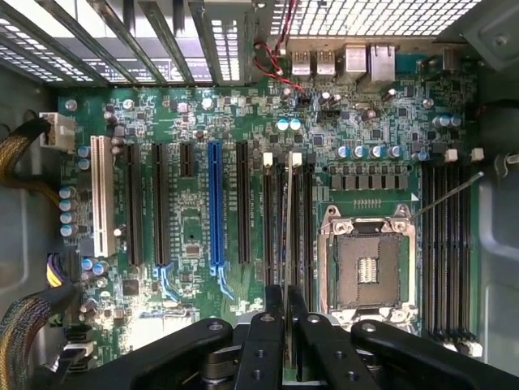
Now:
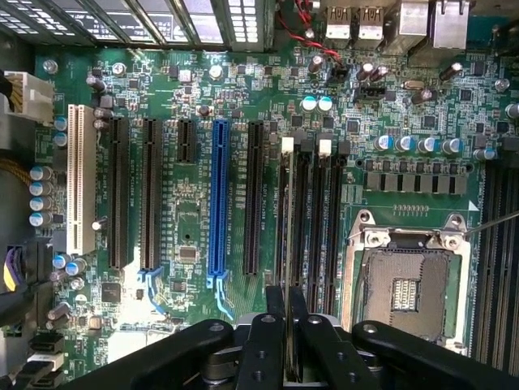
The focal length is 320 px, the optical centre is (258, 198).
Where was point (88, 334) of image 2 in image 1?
[113, 323]
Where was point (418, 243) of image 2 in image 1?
[375, 229]
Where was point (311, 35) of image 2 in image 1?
[281, 72]
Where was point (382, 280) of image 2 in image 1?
[349, 260]
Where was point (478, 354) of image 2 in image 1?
[426, 312]
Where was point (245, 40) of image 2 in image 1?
[229, 79]
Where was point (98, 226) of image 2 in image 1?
[119, 232]
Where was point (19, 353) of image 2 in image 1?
[56, 343]
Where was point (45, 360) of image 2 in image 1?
[79, 347]
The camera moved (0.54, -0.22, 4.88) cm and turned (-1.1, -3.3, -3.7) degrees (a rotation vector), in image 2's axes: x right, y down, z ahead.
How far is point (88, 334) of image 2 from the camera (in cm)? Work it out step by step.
In image 1: (113, 323)
Lens distortion: small
Without the rotation = (113, 323) rotated by (1.1, 3.3, 3.7) degrees = (128, 304)
Shift in x = 128 - 88 = 40 px
Pixels from centre = 128 - 258 = -130 px
Depth = (focal length * move right - pixels from centre * move ahead) / shift = (320 * 0.54 - (-130) * 4.88) / 40 = (172.8 - (-634.4)) / 40 = 807.2 / 40 = 20.2 cm
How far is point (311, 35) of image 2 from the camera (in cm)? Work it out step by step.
In image 1: (281, 72)
Lens distortion: small
Without the rotation = (281, 72) rotated by (1.1, 3.3, 3.7) degrees = (308, 66)
Shift in y = 66 - 35 = 31 px
Pixels from centre = 66 - 198 = -132 px
Depth = (focal length * move down - pixels from centre * move ahead) / shift = (320 * (-0.22) - (-132) * 4.88) / 31 = (-70.4 - (-644.16)) / 31 = 573.76 / 31 = 18.5 cm
